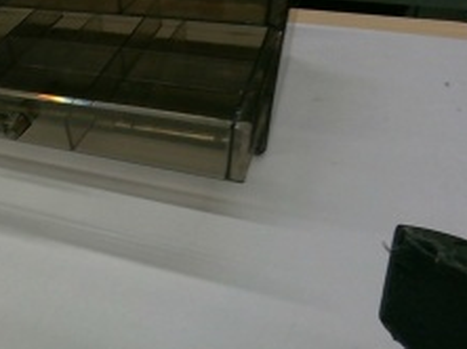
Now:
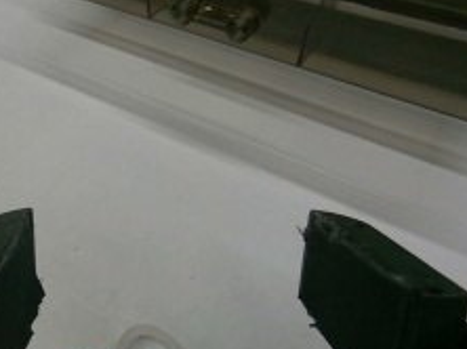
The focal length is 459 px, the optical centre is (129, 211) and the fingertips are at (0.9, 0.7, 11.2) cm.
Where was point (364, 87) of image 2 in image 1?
[127, 160]
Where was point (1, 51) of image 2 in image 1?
out of view
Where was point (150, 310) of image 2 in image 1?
out of view
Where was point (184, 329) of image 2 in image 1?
out of view
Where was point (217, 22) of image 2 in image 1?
out of view
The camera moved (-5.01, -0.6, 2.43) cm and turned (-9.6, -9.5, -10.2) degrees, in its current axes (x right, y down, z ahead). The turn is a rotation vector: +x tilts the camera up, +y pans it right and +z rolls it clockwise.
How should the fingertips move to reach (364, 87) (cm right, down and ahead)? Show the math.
Match in image 1: (127, 160)
Lens distortion: small
Without the rotation = (127, 160) rotated by (9.6, 9.5, 10.2) degrees = (221, 86)
Disparity in x = 221 − 364 = -143 px
Pixels from centre = 221 − 129 = 92 px
Depth = (focal length × move right − pixels from centre × move ahead) / disparity = (459 × (-5.01) − 92 × 2.43) / (-143) = (-2299.59 − 223.56) / (-143) = -2523.15 / (-143) = 17.6 cm
Right of the camera = (x − centre x) × depth / focal length = (364 − 129) × 17.6 / 459 = 9.0 cm
Down from the camera = (y − centre y) × depth / focal length = (87 − 211) × 17.6 / 459 = -4.8 cm
Offset = (right, down, depth) − fingertips = (9.0, -4.8, 17.6) − (0.9, 0.7, 11.2) = (8.1, -5.5, 6.4) cm
Would closing now pinch that exact spot? no
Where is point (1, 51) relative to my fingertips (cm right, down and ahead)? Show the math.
Match in image 1: out of view, so can't triangulate
Depth by eye ≈ 26.1 cm
Right of the camera ≈ -7.4 cm
Down from the camera ≈ -9.2 cm
Offset = (right, down, depth) − fingertips = (-7.4, -9.2, 26.1) − (0.9, 0.7, 11.2) = (-8.3, -9.9, 14.9) cm
Would closing now pinch that exact spot? no
